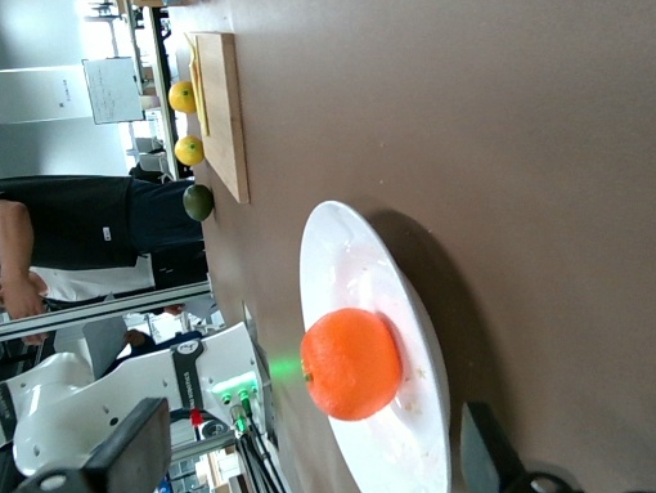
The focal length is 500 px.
the spot at (534, 40) z distance from camera (cm)	18
the spot at (273, 437) distance from viewpoint (cm)	96
distance between the spot at (426, 424) and the spot at (585, 357) (cm)	14
Distance (the spot at (292, 180), the spot at (273, 437)) (cm)	62
the spot at (292, 180) compared to the spot at (463, 291), nearer	spot at (463, 291)
